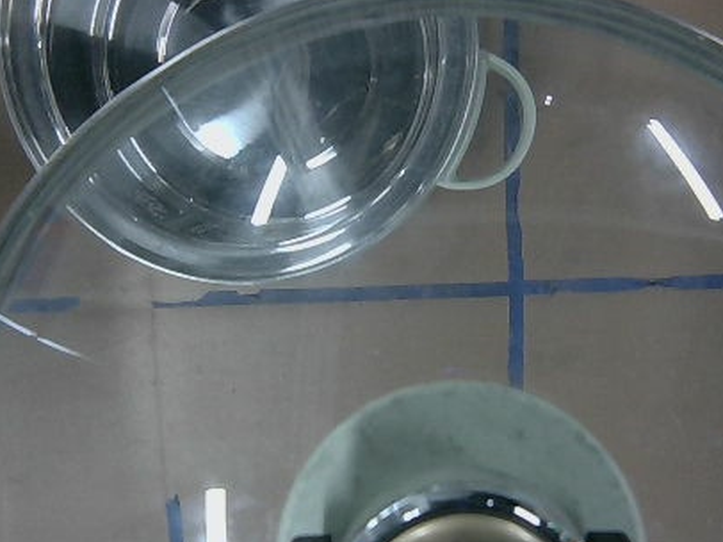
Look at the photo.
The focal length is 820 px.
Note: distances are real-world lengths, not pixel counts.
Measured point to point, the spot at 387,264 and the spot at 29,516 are 29.3 cm apart.
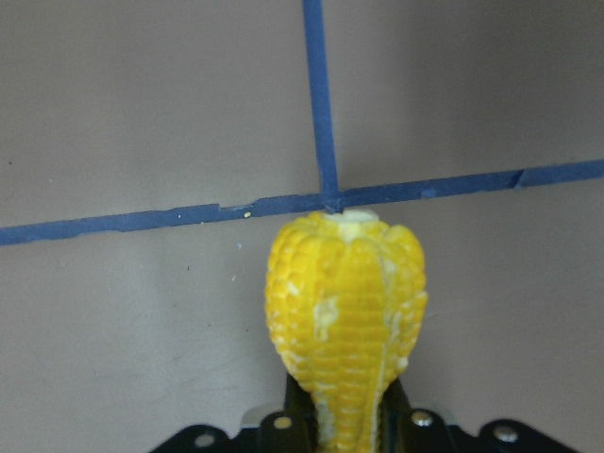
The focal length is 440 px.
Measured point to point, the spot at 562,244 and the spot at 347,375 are 19.8 cm apart.
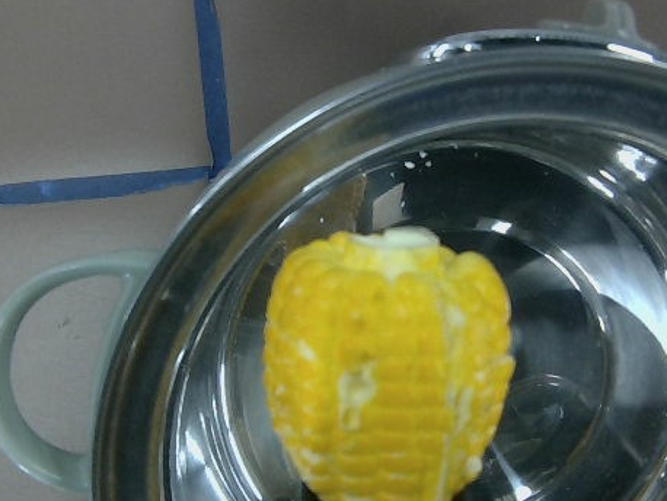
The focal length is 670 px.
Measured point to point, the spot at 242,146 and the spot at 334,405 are 18.2 cm apart.
